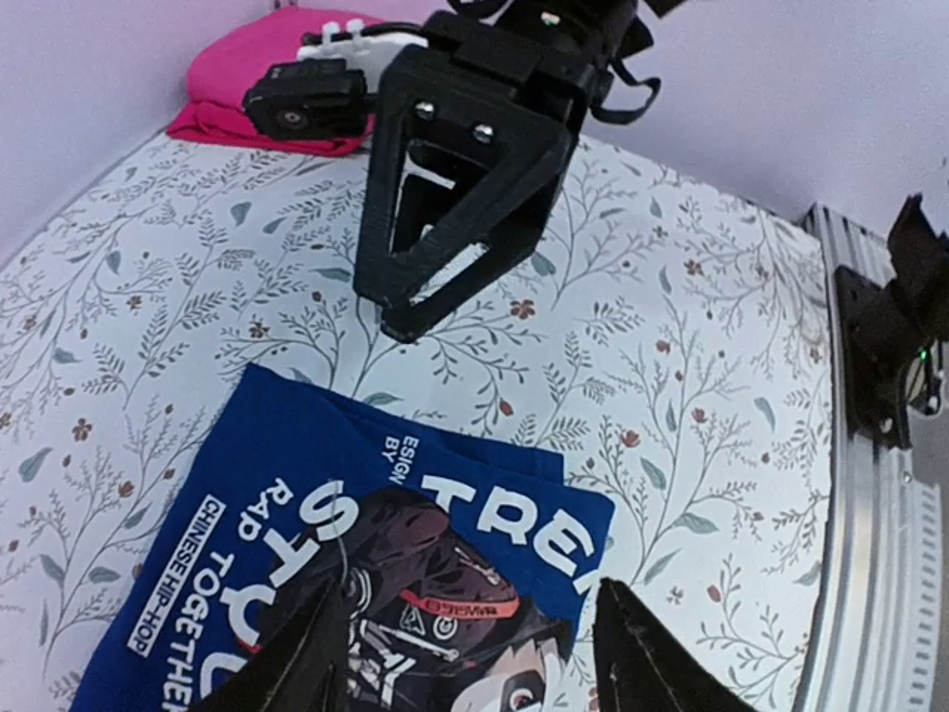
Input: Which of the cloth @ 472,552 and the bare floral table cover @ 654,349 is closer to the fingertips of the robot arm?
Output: the cloth
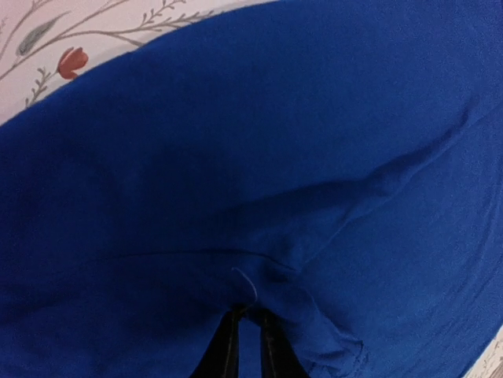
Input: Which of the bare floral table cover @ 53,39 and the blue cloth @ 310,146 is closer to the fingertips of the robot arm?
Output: the blue cloth
